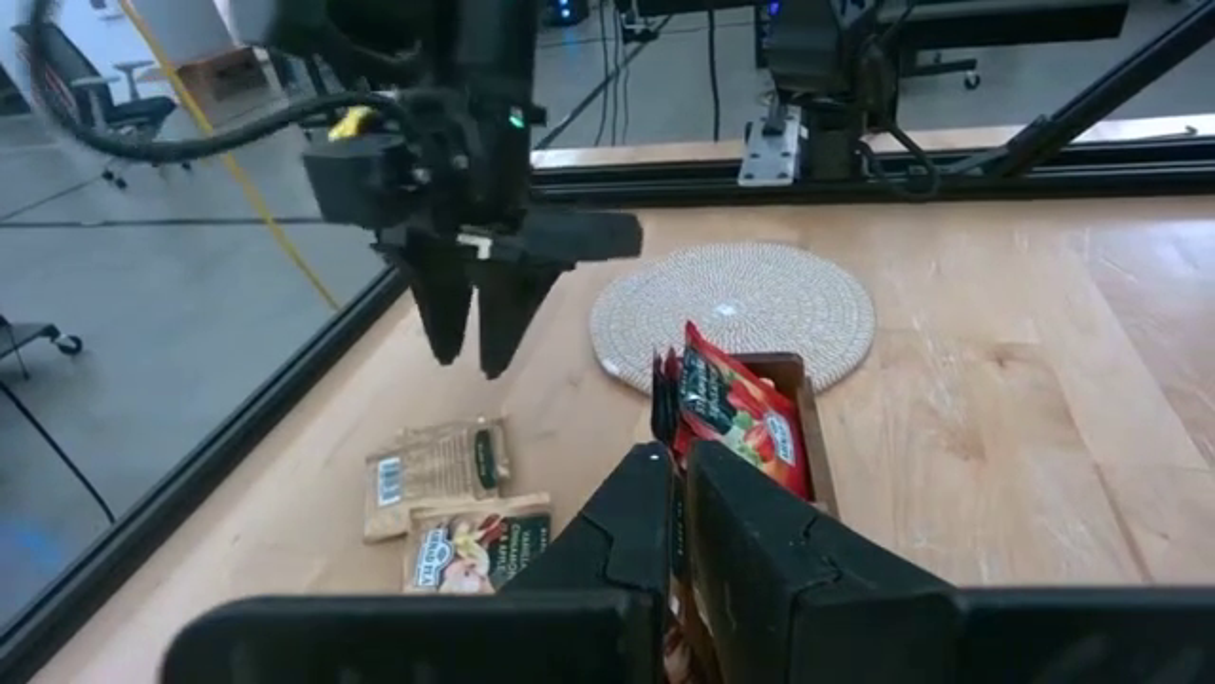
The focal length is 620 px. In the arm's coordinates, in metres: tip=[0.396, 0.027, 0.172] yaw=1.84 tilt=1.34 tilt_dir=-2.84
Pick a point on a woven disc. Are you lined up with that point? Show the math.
Woven disc: pixel (731, 312)
Going straight down, the gripper lands: below the image
Gap right in the image ≈ 0.055 m
Gap up in the image ≈ 0.301 m
Image right, in the arm's axes = (cos(yaw), sin(yaw)) = (cos(1.84), sin(1.84)) = (-0.266, 0.964)
Image up, in the arm's axes = (-sin(yaw), cos(yaw)) = (-0.964, -0.266)
Move = gap right × image right + gap up × image up = 0.055 × (-0.266, 0.964) + 0.301 × (-0.964, -0.266) = (-0.305, -0.027) m
Goal = tip + move = (0.396, 0.027) + (-0.305, -0.027) = (0.091, 0.000) m
Distance to move = √((-0.305)² + (-0.027)²) = 0.306 m
Lined up (within 0.02 m)? 0.306 ≥ 0.02, so no
